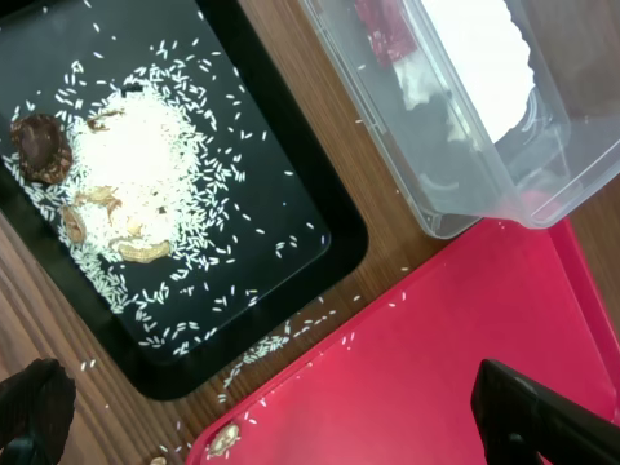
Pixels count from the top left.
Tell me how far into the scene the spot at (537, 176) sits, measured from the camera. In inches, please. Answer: 15.3
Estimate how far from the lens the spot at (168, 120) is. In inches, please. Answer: 11.2
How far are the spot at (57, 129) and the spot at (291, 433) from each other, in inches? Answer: 11.0
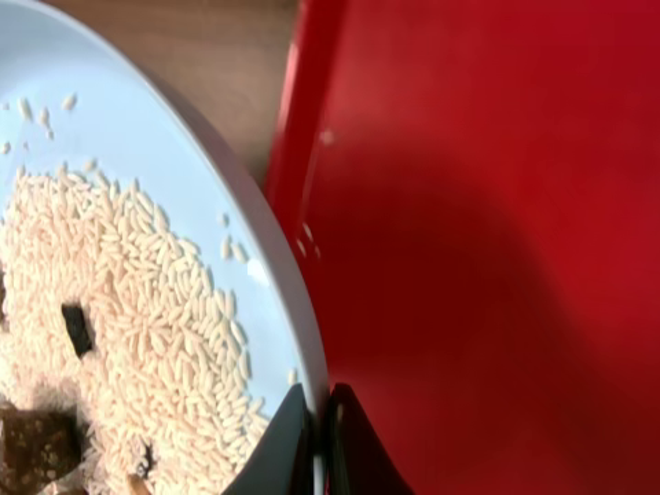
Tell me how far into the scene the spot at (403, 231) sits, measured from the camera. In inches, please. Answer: 7.7
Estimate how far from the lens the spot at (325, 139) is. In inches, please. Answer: 8.0
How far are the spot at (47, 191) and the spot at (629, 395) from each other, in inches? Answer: 8.6
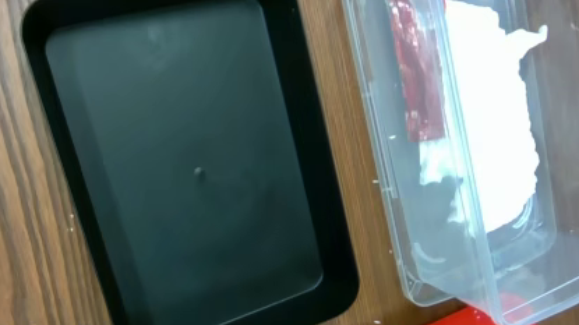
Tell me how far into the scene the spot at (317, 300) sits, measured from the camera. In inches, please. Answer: 15.2
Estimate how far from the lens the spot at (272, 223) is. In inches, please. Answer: 14.8
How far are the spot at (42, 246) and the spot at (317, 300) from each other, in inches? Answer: 8.8
